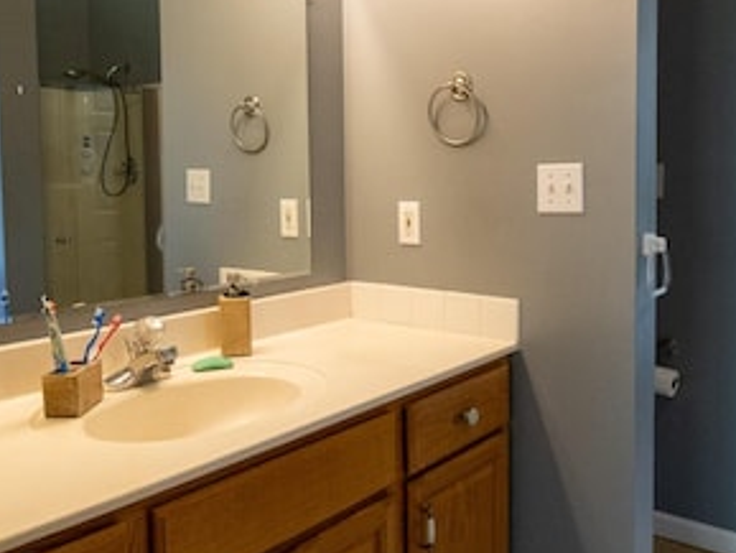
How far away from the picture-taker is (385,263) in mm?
2021

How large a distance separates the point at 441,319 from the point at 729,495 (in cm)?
128

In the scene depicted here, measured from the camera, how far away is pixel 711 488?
98.0 inches

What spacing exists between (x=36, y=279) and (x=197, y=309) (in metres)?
0.38

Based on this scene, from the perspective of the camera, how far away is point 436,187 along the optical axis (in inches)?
74.0

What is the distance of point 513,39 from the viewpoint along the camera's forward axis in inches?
66.9

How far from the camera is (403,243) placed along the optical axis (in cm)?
197

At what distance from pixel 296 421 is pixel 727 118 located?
1.82 metres

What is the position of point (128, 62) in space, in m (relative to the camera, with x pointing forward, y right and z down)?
(1.61, -0.52, -0.47)

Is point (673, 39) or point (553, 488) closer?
point (553, 488)

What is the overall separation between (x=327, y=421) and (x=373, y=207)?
879 millimetres

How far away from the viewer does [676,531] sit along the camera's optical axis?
2581 millimetres

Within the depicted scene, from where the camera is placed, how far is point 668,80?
2.42 m

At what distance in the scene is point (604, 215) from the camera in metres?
1.62

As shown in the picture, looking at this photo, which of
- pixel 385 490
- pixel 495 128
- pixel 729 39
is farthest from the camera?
pixel 729 39

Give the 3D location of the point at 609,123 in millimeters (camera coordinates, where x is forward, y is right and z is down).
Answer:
(1589, 524, -333)

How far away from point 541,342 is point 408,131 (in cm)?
63

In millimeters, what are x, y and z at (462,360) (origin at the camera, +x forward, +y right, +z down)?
(1618, 203, 176)

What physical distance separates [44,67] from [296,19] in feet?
2.28

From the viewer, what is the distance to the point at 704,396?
2.47 m

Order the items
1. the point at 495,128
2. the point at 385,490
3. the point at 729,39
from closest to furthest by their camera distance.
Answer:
the point at 385,490 < the point at 495,128 < the point at 729,39

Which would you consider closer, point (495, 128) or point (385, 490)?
point (385, 490)
